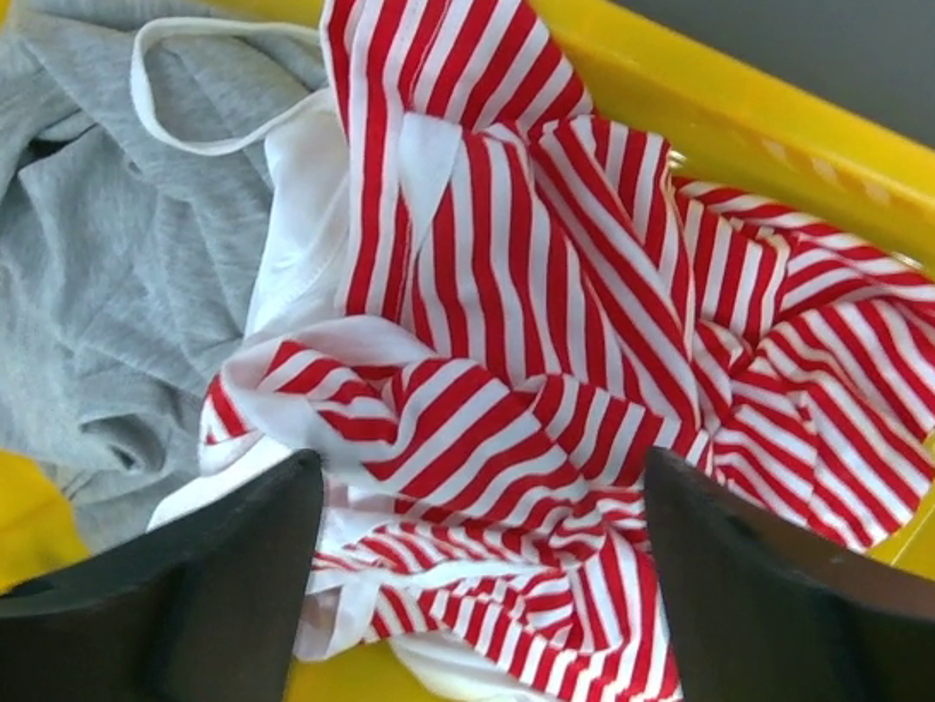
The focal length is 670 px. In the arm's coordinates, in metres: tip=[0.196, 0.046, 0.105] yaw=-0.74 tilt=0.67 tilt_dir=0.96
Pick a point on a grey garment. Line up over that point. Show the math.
Grey garment: at (76, 257)
Where the gripper would land: (484, 453)
Offset right in the image: about -0.134 m
Offset up in the image: about 0.046 m
Image right, in the arm's axes = (cos(yaw), sin(yaw)) = (cos(-0.74), sin(-0.74)) = (0.738, -0.674)
Image up, in the arm's axes = (-sin(yaw), cos(yaw)) = (0.674, 0.738)
Move = offset right * image right + offset up * image up = -0.134 * (0.738, -0.674) + 0.046 * (0.674, 0.738) = (-0.068, 0.124) m
New position = tip + move = (0.196, 0.046) + (-0.068, 0.124) = (0.128, 0.170) m
Length of the move = sqrt((-0.068)^2 + 0.124^2) = 0.141 m
Lined up to begin with (within 0.02 m)? 0.141 >= 0.02, so no
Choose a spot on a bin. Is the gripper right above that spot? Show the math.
Bin: at (23, 514)
Where the gripper would land: (484, 453)
Offset right in the image: about -0.182 m
Offset up in the image: about -0.050 m
Image right, in the arm's axes = (cos(yaw), sin(yaw)) = (cos(-0.74), sin(-0.74)) = (0.738, -0.674)
Image up, in the arm's axes = (-sin(yaw), cos(yaw)) = (0.674, 0.738)
Move = offset right * image right + offset up * image up = -0.182 * (0.738, -0.674) + (-0.050) * (0.674, 0.738) = (-0.168, 0.086) m
New position = tip + move = (0.196, 0.046) + (-0.168, 0.086) = (0.028, 0.132) m
Length of the move = sqrt((-0.168)^2 + 0.086^2) = 0.189 m
Lined up (within 0.02 m)? 0.189 >= 0.02, so no
